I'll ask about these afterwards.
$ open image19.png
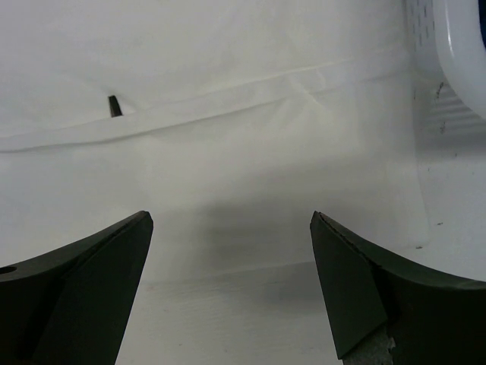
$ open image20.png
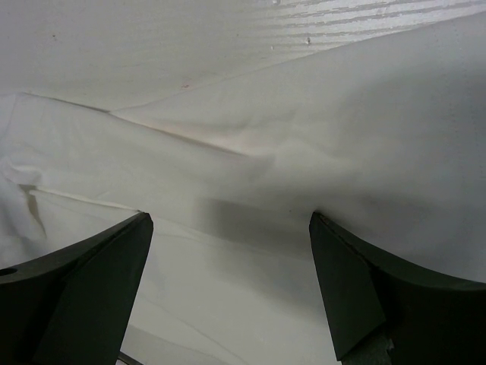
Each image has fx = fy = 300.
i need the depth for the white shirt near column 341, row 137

About 14.1 centimetres.

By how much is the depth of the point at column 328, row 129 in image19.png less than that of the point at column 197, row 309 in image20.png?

4.2 centimetres.

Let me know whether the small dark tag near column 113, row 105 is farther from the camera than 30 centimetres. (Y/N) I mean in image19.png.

N.

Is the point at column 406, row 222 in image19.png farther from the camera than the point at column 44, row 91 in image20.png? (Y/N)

N.

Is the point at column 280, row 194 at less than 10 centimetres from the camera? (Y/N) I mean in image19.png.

N.

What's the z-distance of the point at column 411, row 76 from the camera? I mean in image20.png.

About 11.9 centimetres.

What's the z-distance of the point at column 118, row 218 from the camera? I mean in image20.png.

About 26.0 centimetres.

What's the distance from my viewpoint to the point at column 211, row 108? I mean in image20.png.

About 17.3 centimetres.

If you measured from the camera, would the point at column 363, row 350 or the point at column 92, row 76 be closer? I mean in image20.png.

The point at column 363, row 350.

